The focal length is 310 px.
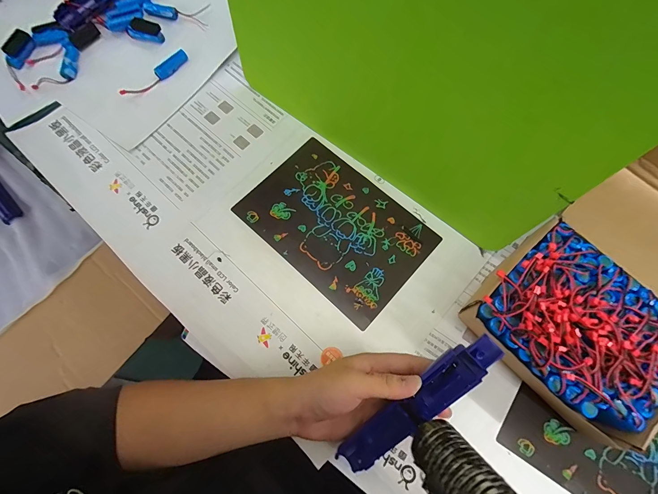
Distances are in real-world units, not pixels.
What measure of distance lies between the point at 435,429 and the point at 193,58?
567 mm

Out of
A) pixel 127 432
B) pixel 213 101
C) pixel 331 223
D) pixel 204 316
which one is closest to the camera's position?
pixel 127 432

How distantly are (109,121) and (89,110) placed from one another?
28 mm

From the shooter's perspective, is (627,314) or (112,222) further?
(112,222)

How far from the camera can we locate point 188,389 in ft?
1.001

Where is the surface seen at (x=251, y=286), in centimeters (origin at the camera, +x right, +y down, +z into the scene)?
(-8.7, 4.4, 35.0)

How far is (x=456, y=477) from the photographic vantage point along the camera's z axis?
19.8 centimetres

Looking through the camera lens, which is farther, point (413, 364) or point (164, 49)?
point (164, 49)

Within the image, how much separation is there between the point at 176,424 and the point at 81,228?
0.389 meters

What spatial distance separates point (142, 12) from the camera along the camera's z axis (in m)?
0.446

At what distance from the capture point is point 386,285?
0.352m

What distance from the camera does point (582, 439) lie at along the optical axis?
1.001 ft

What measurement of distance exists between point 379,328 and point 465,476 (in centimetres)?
15.6

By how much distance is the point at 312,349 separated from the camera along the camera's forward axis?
0.331 m

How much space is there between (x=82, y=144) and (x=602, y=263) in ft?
1.978

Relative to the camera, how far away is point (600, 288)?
28.8 cm

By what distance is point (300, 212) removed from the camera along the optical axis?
378 millimetres

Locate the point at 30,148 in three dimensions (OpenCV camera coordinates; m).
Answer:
(-0.377, -0.124, 0.392)

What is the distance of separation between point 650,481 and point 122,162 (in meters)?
0.659

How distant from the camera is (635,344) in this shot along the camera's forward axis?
0.902 feet

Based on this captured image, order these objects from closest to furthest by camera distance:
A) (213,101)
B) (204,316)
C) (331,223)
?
(204,316)
(331,223)
(213,101)

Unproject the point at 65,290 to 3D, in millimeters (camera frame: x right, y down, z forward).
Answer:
(-392, 64, 461)
